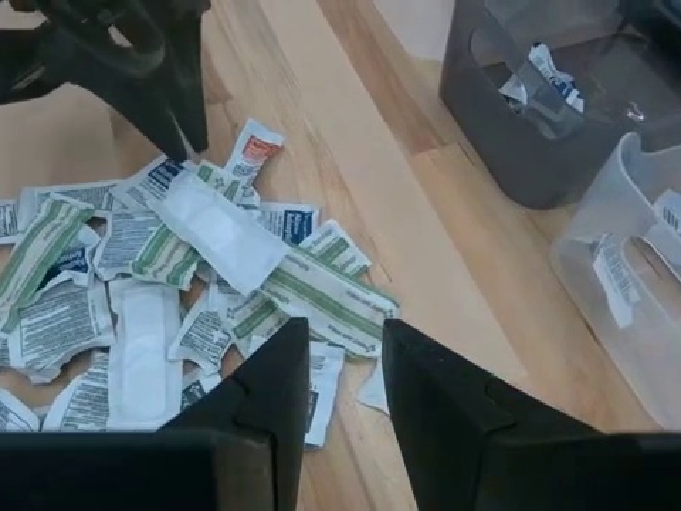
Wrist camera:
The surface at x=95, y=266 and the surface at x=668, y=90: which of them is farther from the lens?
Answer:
The surface at x=668, y=90.
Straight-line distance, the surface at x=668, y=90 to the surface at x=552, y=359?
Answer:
Approx. 0.237 m.
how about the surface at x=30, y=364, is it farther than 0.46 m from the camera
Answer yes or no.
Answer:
No.
